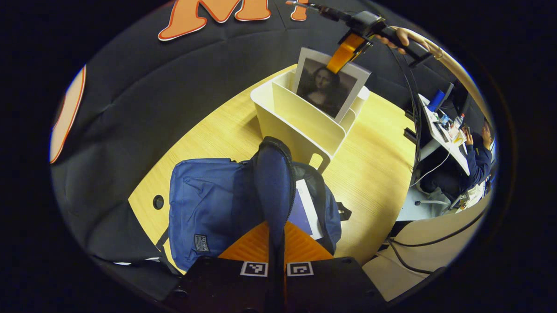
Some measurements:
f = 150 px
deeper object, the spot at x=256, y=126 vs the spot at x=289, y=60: the spot at x=289, y=60
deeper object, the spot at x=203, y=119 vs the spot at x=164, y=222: the spot at x=203, y=119
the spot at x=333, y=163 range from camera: 39.5 cm
